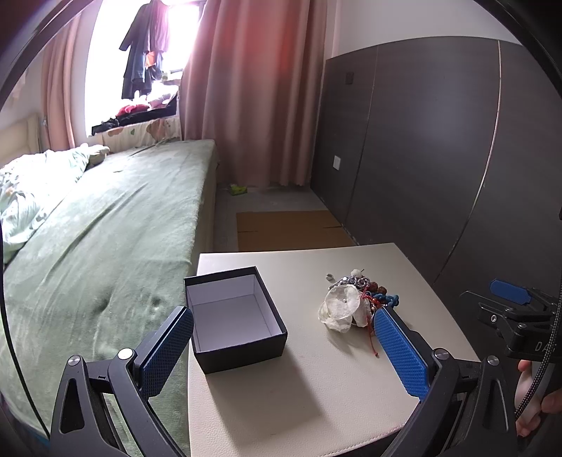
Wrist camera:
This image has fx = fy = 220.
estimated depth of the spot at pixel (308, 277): 14.8in
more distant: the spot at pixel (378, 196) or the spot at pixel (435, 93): the spot at pixel (378, 196)
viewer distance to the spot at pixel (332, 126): 53.8in
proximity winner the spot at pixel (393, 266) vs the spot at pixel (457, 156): the spot at pixel (393, 266)
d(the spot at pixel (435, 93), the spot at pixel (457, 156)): 11.2in
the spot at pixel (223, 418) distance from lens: 6.9in
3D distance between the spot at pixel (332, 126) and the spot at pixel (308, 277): 54.2in
